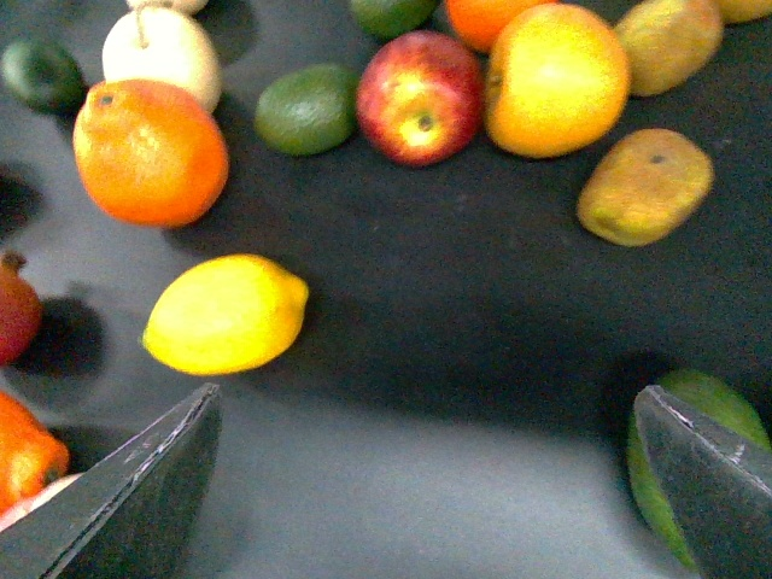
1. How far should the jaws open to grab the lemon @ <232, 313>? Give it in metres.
around 0.077 m
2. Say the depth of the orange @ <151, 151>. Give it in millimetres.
around 296 mm
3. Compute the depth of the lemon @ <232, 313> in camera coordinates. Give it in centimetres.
around 26.0 cm
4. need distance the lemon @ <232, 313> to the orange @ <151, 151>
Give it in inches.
around 4.8 in
